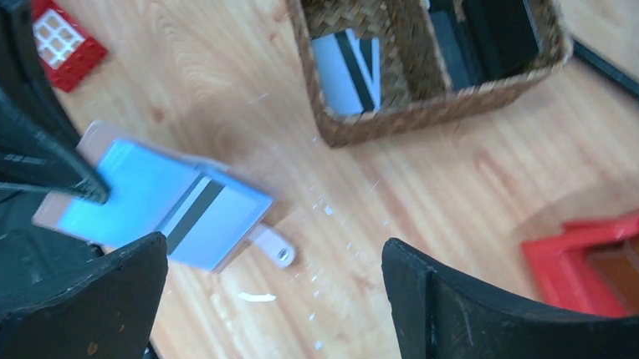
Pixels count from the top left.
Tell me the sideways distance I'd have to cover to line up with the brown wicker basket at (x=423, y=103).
10.6 cm right
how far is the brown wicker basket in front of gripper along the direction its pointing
about 14.4 cm
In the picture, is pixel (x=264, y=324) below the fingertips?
yes
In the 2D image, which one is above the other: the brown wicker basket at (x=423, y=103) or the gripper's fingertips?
the brown wicker basket at (x=423, y=103)
